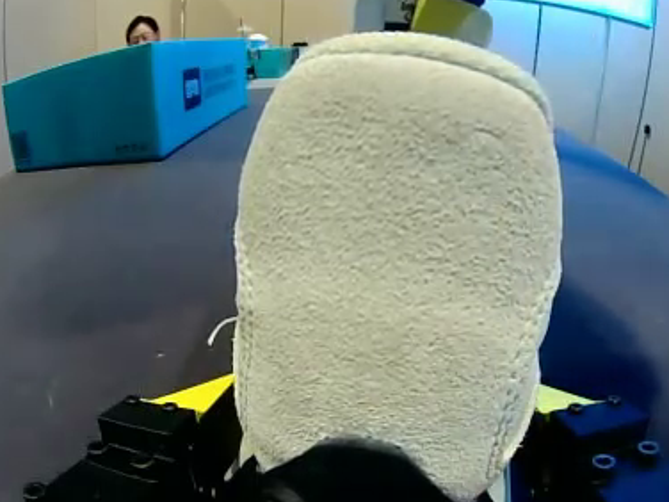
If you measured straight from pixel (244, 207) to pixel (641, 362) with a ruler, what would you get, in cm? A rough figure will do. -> Best guess: 19 cm.
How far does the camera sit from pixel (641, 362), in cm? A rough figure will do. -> 14 cm, roughly.
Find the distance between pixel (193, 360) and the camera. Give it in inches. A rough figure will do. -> Approximately 6 in.
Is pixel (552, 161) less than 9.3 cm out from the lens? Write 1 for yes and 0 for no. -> 1
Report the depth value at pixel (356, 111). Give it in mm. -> The depth is 64 mm.
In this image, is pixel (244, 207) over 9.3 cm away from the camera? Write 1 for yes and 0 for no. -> 0
